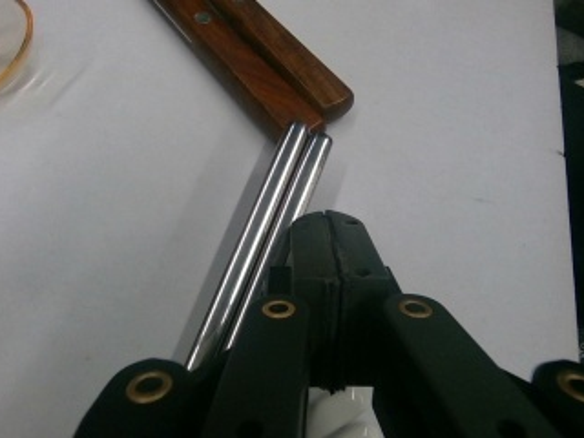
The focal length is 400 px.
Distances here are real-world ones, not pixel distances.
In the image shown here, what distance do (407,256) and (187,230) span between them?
6.9cm

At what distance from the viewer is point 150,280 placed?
0.11 metres

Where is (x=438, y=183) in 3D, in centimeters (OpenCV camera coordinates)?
(5.2, -1.3, 14.1)

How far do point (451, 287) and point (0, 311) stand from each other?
127mm

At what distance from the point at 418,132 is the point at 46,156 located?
0.13 m

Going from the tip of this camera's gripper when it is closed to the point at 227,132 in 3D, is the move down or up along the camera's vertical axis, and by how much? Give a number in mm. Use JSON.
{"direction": "up", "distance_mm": 37}

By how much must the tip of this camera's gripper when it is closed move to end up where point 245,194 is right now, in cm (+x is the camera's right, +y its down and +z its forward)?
(-2.3, -1.5, 1.4)

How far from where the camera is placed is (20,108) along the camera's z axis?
0.13m

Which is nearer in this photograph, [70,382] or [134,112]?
[70,382]

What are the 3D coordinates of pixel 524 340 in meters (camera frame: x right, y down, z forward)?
(0.070, 0.037, 0.119)

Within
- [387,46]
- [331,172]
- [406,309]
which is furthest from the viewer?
[387,46]

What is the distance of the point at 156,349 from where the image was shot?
103mm

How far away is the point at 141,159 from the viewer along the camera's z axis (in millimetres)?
127

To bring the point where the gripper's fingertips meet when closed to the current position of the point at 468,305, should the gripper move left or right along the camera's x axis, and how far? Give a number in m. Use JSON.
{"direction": "right", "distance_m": 0.045}

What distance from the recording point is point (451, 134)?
0.503ft

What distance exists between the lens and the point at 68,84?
5.36 inches

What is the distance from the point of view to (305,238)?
0.293 feet

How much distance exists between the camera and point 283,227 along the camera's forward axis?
3.95 inches

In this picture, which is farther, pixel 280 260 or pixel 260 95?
pixel 260 95

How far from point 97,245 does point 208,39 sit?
0.264 feet

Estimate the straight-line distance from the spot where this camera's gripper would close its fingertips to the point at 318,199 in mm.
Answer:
19

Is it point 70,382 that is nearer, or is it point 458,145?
point 70,382

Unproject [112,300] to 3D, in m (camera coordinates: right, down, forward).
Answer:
(-0.049, 0.022, 0.106)

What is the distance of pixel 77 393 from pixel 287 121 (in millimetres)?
94

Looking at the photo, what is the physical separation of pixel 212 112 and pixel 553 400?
12.4 centimetres

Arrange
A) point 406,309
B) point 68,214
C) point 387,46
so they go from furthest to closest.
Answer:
point 387,46, point 68,214, point 406,309

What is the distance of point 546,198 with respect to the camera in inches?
5.71
